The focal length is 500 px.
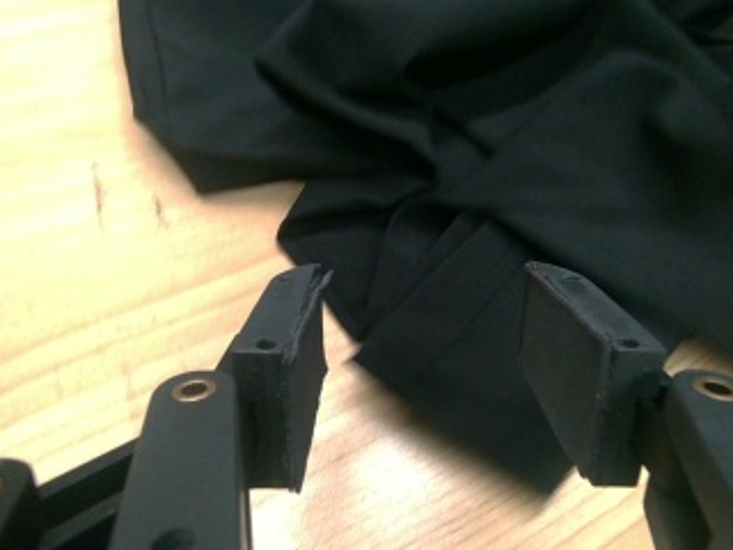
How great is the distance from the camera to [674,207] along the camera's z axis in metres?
0.18

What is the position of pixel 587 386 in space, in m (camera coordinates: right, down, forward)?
(0.034, 0.017, 0.075)

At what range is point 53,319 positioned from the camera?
16.0 centimetres

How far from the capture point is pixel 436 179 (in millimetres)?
191

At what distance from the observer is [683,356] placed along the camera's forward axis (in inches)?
6.32

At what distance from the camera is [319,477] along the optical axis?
0.14 m

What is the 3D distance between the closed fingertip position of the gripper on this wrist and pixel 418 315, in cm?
5.0

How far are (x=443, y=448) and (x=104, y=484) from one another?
0.311ft

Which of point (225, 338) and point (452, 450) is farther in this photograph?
point (225, 338)

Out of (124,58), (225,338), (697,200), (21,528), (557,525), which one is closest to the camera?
(21,528)

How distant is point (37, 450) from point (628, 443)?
5.71 inches

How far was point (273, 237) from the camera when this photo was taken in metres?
0.18

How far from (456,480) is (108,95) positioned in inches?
8.92

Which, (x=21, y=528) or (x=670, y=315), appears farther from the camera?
(x=670, y=315)

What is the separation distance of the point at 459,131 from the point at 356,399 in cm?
11.6

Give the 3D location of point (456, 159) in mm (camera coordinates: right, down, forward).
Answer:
(36, -46, 196)

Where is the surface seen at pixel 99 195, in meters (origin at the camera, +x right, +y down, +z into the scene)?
(-0.105, -0.031, 0.194)

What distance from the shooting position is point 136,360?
0.500ft

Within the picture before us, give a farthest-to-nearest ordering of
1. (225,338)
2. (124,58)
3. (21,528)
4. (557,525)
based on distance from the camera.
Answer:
(124,58), (225,338), (557,525), (21,528)

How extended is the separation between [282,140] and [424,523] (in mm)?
147

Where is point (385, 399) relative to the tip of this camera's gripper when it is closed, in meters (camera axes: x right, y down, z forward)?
(-0.006, 0.030, 0.033)

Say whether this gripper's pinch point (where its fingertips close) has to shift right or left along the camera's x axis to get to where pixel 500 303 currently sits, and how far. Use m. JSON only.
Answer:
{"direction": "right", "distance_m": 0.032}

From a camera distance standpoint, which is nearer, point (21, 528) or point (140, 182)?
point (21, 528)

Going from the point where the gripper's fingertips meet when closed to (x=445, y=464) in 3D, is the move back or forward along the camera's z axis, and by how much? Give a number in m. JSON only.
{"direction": "forward", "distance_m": 0.026}

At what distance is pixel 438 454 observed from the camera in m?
0.14

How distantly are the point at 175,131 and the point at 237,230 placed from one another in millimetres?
57

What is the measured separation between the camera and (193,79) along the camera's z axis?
0.22 metres
